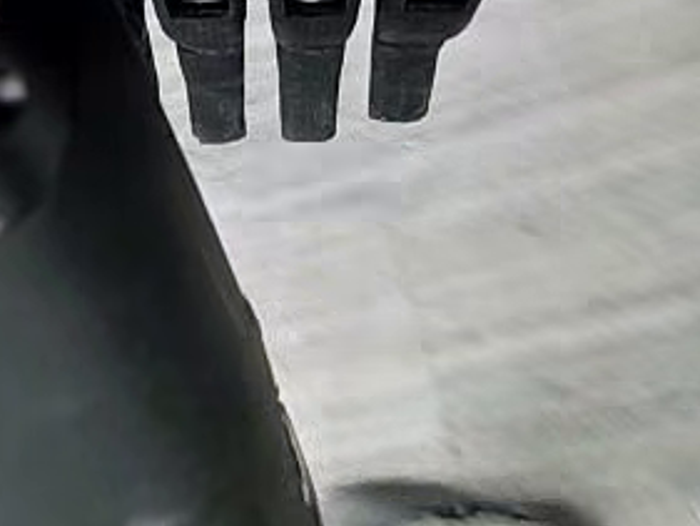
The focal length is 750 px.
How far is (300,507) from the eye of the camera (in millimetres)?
90

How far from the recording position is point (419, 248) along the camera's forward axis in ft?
2.021

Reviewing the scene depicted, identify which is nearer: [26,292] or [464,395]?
[26,292]

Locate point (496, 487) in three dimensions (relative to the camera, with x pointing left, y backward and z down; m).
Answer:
(-0.103, -0.588, 0.161)

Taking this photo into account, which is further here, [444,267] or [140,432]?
[444,267]

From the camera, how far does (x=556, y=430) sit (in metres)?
0.583

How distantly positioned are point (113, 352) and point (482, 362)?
1.825 ft

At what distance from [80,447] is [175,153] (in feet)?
0.084

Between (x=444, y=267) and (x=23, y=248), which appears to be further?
(x=444, y=267)

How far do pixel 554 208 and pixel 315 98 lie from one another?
1.532ft

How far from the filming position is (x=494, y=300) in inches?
23.65

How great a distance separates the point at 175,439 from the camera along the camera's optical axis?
2.57 inches

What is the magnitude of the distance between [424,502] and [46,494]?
56.5 cm

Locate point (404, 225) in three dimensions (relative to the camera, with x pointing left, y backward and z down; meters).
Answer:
(-0.042, -0.620, -0.031)

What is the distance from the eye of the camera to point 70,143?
50mm

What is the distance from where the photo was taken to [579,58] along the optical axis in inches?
23.90

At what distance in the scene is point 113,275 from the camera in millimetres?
55

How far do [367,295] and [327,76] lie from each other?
47.6cm

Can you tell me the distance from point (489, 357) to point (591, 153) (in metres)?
0.174

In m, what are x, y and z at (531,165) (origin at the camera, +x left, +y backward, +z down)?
(-0.139, -0.605, -0.077)

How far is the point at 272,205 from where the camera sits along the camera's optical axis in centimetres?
64.6
